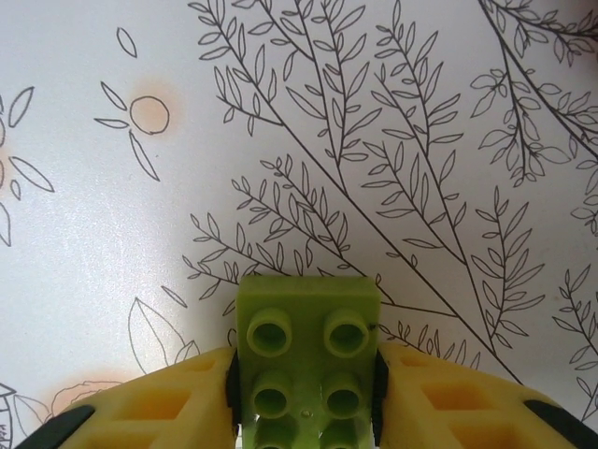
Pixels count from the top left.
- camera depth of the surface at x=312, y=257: 8.6 centimeters.
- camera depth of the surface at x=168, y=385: 7.1 centimeters.
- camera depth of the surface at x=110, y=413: 6.2 centimeters.
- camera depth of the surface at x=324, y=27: 7.3 centimeters.
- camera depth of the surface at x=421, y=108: 7.7 centimeters.
